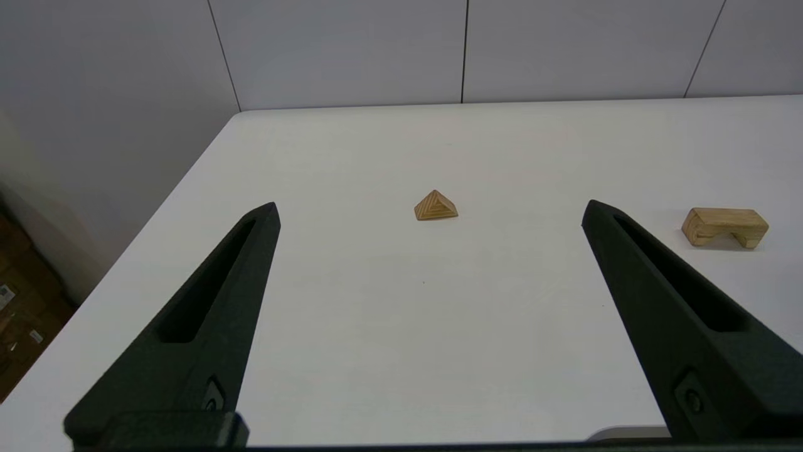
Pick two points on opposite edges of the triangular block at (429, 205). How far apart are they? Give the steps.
Actual size ≈ 4.3 cm
Endpoints: (414, 208), (452, 202)
Size in pixels = √((452 - 414)² + (208 - 202)²) = 38 px
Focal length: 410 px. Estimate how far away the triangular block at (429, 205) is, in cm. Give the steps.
Distance from the camera = focal length · actual size / size in pixels = 410 · 4.3 / 38 = 46.4 cm
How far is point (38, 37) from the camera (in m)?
0.644
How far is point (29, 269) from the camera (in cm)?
96.4
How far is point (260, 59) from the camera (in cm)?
66.7
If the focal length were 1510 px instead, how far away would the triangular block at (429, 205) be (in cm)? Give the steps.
Distance from the camera = focal length · actual size / size in pixels = 1510 · 4.3 / 38 = 170.9 cm
